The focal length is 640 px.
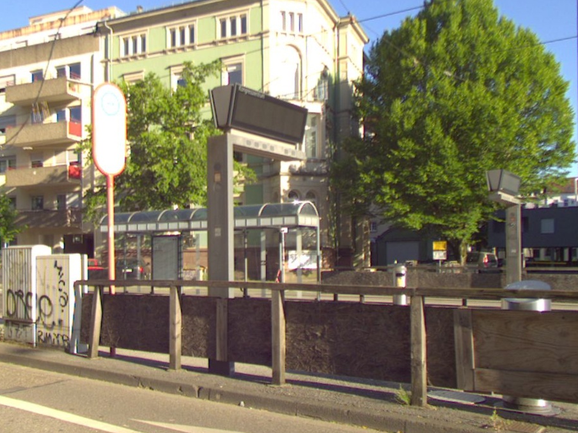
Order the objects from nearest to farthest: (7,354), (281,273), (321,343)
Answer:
(321,343) < (7,354) < (281,273)

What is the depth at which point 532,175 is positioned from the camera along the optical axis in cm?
3481

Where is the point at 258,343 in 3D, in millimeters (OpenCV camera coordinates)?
(-325, 1297, 6670)

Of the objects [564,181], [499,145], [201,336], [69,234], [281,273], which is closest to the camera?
[201,336]

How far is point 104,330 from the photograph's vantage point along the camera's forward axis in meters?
7.99

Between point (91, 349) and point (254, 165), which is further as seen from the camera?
point (254, 165)

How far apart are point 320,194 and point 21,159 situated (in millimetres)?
20783

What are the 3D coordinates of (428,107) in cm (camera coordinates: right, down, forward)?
(653, -509, 3277)

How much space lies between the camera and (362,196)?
103 feet

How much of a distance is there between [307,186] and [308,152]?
2689cm

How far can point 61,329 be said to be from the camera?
8319 millimetres

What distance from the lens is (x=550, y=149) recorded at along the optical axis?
38.7 metres

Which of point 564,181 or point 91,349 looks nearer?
point 91,349

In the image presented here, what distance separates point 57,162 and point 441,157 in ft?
79.8

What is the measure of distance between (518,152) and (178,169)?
49.9 ft

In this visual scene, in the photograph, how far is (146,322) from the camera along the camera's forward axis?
7.57m

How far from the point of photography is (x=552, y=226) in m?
69.9

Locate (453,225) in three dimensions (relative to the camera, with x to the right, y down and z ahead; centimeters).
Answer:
(778, 43, 3284)

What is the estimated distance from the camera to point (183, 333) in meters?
7.19

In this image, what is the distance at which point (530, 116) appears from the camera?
3377 cm

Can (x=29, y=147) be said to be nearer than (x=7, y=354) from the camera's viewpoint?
No

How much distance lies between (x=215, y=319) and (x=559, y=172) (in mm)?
34387

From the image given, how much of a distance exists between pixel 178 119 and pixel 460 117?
13.1m
